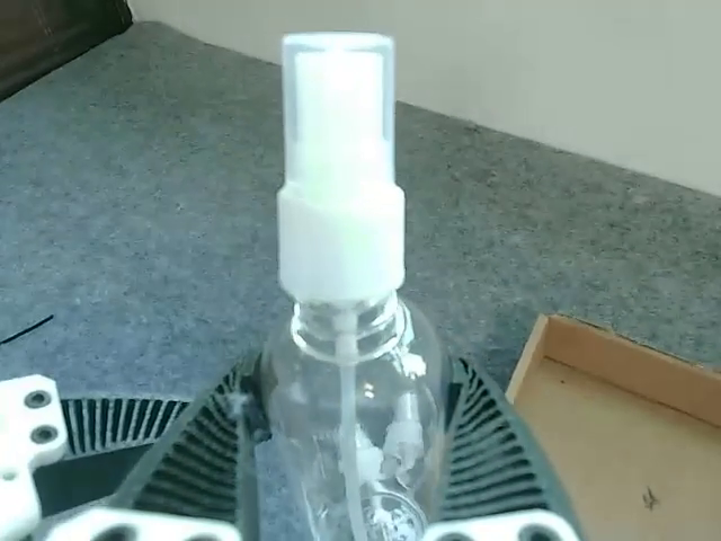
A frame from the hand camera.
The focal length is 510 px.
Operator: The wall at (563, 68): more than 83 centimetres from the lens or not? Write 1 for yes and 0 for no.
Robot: 0
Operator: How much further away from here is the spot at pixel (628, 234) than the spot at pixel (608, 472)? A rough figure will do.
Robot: 10 centimetres.
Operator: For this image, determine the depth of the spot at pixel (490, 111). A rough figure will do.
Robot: 45 centimetres.
